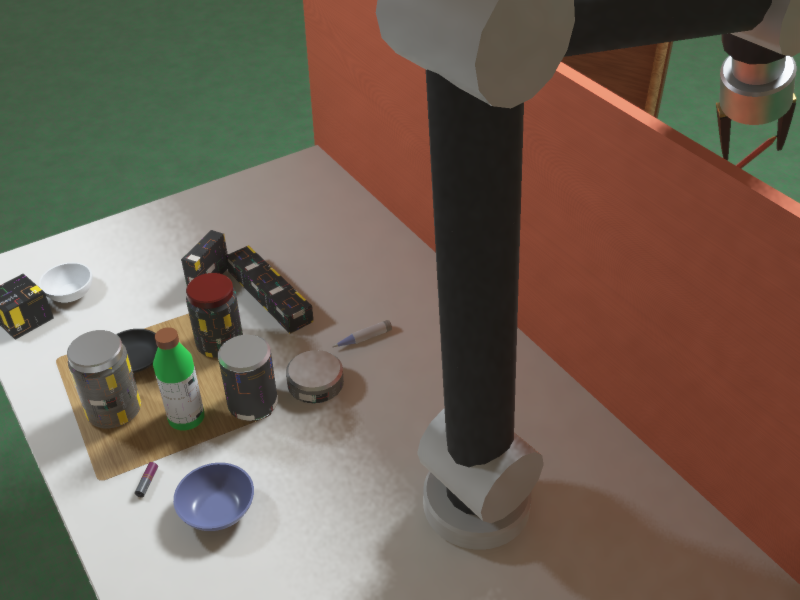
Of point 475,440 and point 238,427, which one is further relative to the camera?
point 238,427

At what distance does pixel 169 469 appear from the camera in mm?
1267

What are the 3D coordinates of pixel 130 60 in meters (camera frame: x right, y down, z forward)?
(-1.143, -1.016, 3.878)

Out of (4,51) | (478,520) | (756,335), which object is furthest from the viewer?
(4,51)

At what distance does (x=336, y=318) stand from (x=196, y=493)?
392 millimetres

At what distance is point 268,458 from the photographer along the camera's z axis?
50.41 inches

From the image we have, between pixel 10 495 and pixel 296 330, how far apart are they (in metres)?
1.148

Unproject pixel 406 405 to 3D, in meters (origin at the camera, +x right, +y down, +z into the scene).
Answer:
(0.010, 0.156, 1.352)

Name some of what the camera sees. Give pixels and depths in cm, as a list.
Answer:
- bowl (214, 496): 122.8 cm
- battery (146, 479): 123.8 cm

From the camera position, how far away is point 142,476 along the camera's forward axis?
4.079 feet

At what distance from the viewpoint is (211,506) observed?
1.216 metres

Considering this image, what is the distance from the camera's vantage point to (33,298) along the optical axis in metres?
1.450

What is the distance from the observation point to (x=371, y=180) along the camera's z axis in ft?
5.684

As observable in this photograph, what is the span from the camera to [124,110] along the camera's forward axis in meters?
3.567

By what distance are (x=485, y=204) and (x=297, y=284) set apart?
2.584ft

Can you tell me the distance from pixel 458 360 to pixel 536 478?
266mm

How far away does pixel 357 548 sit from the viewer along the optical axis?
46.10 inches

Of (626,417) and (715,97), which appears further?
(715,97)
